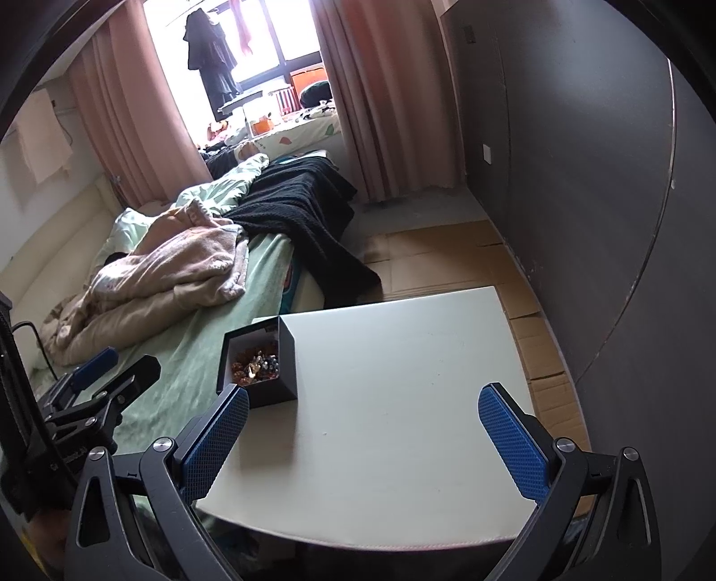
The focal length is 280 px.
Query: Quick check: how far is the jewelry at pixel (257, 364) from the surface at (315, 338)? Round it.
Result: They're about 4 in apart.
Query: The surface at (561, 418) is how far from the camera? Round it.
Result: Looks like 22 in.
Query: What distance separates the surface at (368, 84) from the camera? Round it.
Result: I'd estimate 43 in.
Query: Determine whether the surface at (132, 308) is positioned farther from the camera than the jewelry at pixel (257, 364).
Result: Yes.
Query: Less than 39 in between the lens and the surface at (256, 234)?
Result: Yes.
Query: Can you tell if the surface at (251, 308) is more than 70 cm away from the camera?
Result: No.
